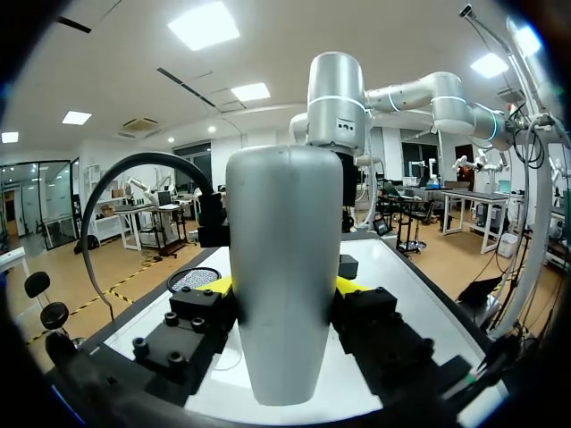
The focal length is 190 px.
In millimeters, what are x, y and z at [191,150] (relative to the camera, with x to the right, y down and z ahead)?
(-2975, -1993, 5211)

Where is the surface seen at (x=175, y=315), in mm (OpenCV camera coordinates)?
(-47, 44, 62)

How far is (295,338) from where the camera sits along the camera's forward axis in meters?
0.078

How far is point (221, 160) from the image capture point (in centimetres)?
518.2

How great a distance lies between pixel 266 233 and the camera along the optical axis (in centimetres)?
7.2

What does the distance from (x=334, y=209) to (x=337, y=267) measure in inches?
1.19

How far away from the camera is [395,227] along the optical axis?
2665mm

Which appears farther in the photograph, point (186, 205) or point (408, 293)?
point (186, 205)

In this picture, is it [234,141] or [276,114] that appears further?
[234,141]

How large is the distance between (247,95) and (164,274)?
3.179 meters

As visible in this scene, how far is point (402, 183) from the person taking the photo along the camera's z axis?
14.098 feet

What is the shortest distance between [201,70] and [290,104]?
2.134 m

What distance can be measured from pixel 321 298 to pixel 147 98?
365.5 centimetres

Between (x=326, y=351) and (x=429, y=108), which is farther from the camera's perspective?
(x=429, y=108)

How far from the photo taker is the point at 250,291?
3.11 inches

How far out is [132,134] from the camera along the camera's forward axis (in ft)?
10.598

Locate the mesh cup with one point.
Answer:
[191,279]

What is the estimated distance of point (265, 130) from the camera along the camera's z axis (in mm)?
4968

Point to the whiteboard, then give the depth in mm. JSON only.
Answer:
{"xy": [393, 269], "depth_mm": 412}

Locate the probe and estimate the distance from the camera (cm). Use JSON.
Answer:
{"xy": [286, 278], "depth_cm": 7.4}
